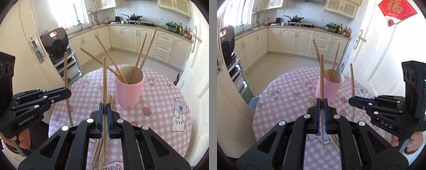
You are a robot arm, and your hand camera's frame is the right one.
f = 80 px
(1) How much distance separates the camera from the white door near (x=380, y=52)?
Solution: 46.2 cm
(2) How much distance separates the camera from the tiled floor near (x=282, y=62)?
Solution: 159.7 cm
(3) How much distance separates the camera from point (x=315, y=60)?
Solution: 195.9 cm
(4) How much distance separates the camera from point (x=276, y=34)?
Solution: 145.1 cm
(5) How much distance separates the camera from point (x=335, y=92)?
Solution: 27.3 cm
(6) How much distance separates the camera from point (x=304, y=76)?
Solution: 39.1 cm
